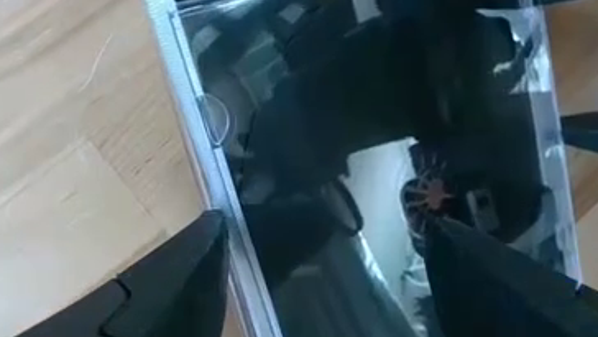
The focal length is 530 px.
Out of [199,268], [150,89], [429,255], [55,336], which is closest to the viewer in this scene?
[55,336]

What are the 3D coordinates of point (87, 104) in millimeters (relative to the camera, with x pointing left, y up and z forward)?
(52, 16, 129)

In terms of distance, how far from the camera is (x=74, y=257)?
134mm

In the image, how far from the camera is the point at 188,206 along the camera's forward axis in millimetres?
145

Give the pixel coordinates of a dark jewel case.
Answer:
(363, 161)

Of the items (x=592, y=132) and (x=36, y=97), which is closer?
(x=36, y=97)

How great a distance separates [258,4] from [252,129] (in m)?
0.027

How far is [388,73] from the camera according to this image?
12.9 centimetres

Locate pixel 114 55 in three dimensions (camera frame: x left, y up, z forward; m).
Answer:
(0.046, 0.028, 0.130)

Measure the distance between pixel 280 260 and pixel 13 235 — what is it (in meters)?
0.065

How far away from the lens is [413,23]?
0.130 metres

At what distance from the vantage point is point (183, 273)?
77mm

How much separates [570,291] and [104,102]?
10.8cm

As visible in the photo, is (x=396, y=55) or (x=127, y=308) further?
(x=396, y=55)

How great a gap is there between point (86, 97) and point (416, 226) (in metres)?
0.089

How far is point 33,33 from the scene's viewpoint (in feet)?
0.398

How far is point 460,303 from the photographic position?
0.093 metres

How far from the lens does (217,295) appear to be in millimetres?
91
